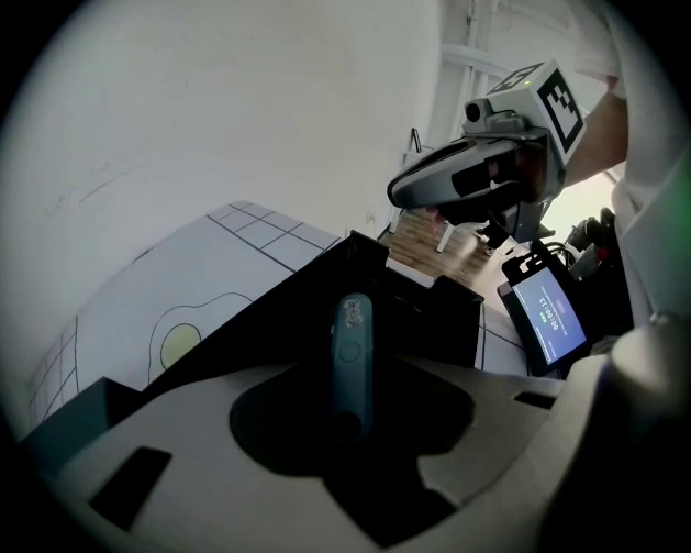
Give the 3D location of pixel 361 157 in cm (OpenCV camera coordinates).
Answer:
(7.1, -51.3, 62.0)

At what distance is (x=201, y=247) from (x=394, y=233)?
1568 millimetres

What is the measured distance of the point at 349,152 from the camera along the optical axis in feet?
1.746

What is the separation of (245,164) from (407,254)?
1.319 metres

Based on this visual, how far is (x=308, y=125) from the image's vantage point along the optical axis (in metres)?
0.331

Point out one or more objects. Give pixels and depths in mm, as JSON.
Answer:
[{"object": "knife", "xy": [354, 338], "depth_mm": 106}]

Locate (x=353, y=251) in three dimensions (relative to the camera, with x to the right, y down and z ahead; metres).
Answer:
(0.007, -0.025, 0.160)

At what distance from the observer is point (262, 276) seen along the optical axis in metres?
0.166

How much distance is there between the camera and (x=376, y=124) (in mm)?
577

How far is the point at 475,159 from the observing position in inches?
3.16

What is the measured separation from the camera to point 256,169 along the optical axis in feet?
0.957

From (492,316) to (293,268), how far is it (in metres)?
0.237

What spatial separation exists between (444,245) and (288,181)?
1.442 m

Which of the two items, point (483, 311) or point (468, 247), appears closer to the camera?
point (483, 311)

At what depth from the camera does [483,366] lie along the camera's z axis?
0.115 meters

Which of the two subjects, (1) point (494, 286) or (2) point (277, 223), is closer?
(2) point (277, 223)

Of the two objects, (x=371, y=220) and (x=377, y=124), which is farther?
(x=371, y=220)

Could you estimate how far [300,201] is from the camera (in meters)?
0.455
